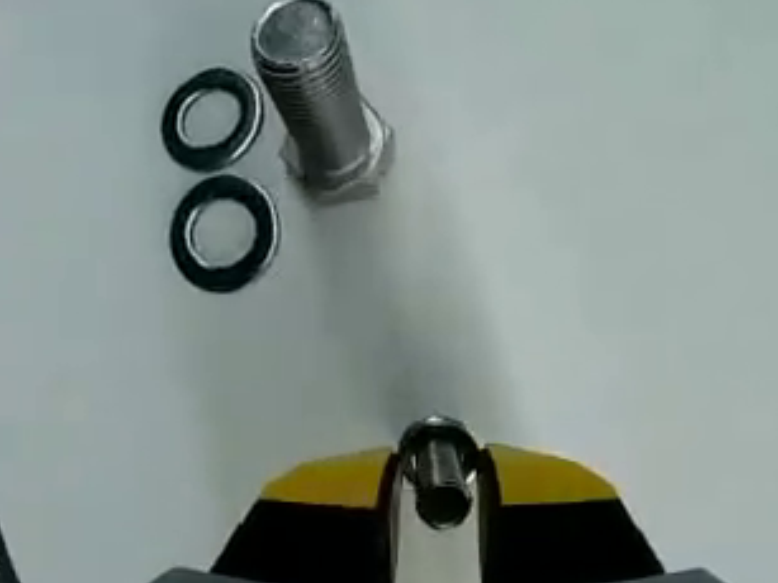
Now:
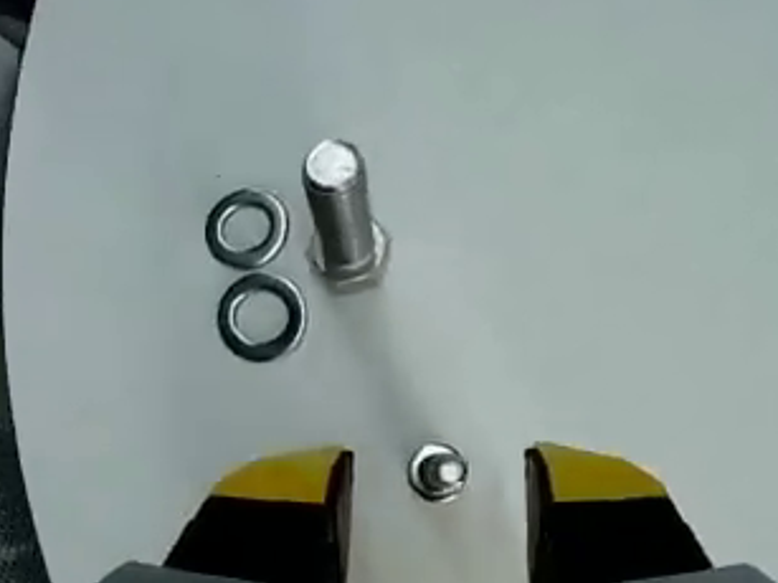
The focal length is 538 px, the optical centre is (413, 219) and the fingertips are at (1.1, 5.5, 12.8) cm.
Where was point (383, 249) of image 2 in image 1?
[382, 147]
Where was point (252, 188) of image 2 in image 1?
[225, 67]
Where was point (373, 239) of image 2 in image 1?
[369, 134]
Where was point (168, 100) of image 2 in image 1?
out of view
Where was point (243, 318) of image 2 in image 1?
[202, 234]
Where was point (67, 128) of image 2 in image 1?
[24, 14]
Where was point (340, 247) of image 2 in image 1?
[321, 145]
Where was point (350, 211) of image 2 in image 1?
[329, 100]
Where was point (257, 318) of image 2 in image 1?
[218, 233]
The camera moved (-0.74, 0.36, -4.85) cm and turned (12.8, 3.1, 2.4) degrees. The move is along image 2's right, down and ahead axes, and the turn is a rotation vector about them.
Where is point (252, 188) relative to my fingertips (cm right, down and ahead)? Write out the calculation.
Same point in image 1: (225, 67)
Lens distortion: too large to triangulate
Estimated depth ≈ 22.7 cm
Right of the camera ≈ -7.0 cm
Down from the camera ≈ -1.3 cm
Offset = (right, down, depth) − fingertips = (-7.0, -1.3, 22.7) − (1.1, 5.5, 12.8) = (-8.1, -6.8, 9.9) cm
Between the fingers? no
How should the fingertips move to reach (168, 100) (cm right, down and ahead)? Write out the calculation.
Same point in image 1: out of view, so can't triangulate
Estimated depth ≈ 25.1 cm
Right of the camera ≈ -12.6 cm
Down from the camera ≈ -6.1 cm
Offset = (right, down, depth) − fingertips = (-12.6, -6.1, 25.1) − (1.1, 5.5, 12.8) = (-13.7, -11.6, 12.3) cm
Between the fingers? no
